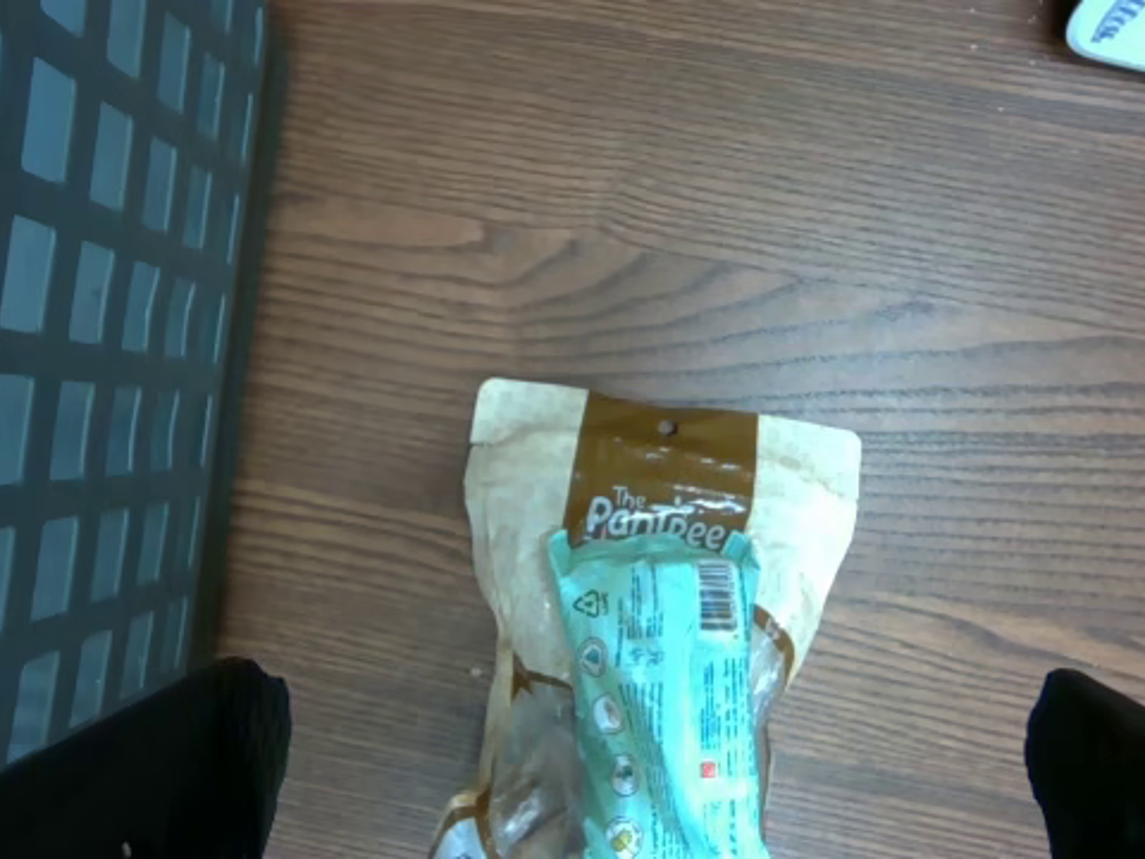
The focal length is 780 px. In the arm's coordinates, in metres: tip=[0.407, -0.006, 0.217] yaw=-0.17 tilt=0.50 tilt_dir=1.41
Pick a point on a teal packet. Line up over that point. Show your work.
Teal packet: pixel (654, 592)
Going straight down, the gripper lands at: (649, 547)
Gap right in the picture ≈ 0.003 m
Gap up in the picture ≈ -0.015 m
Picture right, in the arm's axes = (cos(yaw), sin(yaw)) = (cos(-0.17), sin(-0.17)) = (0.986, -0.169)
Picture up, in the arm's axes = (-sin(yaw), cos(yaw)) = (0.169, 0.986)
Move = gap right × picture right + gap up × picture up = 0.003 × (0.986, -0.169) + (-0.015) × (0.169, 0.986) = (0.000, -0.015) m
Goal = tip + move = (0.407, -0.006) + (0.000, -0.015) = (0.407, -0.021) m
Distance to move = √(0.000² + (-0.015)²) = 0.015 m
Lined up to begin with (within 0.02 m)? 0.015 < 0.02, so yes
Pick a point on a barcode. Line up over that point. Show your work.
Barcode: pixel (719, 585)
Going straight down, the gripper lands at: (649, 547)
Gap right in the picture ≈ 0.025 m
Gap up in the picture ≈ -0.013 m
Picture right, in the arm's axes = (cos(yaw), sin(yaw)) = (cos(-0.17), sin(-0.17)) = (0.986, -0.169)
Picture up, in the arm's axes = (-sin(yaw), cos(yaw)) = (0.169, 0.986)
Move = gap right × picture right + gap up × picture up = 0.025 × (0.986, -0.169) + (-0.013) × (0.169, 0.986) = (0.022, -0.017) m
Goal = tip + move = (0.407, -0.006) + (0.022, -0.017) = (0.429, -0.023) m
Distance to move = √(0.022² + (-0.017)²) = 0.028 m
Lined up to begin with (within 0.02 m)? 0.028 ≥ 0.02, so no
